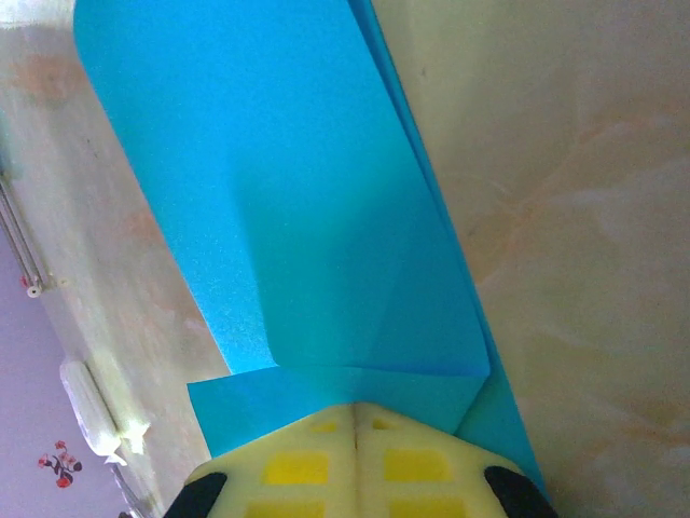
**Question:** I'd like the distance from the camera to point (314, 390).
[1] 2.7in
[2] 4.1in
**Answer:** 2

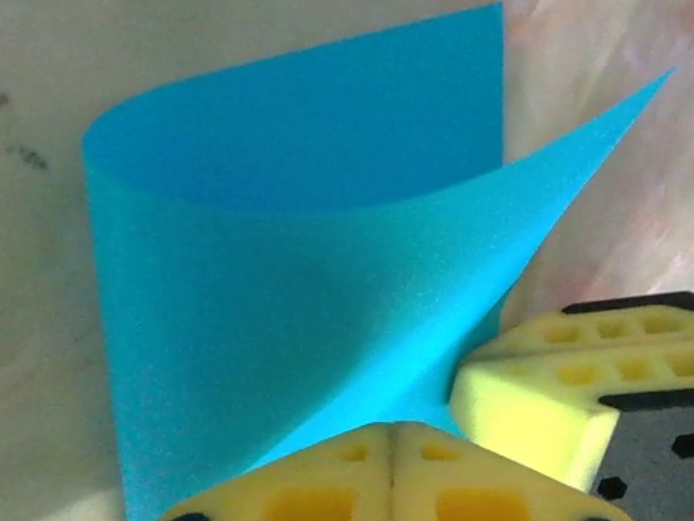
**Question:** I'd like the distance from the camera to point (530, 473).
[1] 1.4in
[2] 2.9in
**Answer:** 2

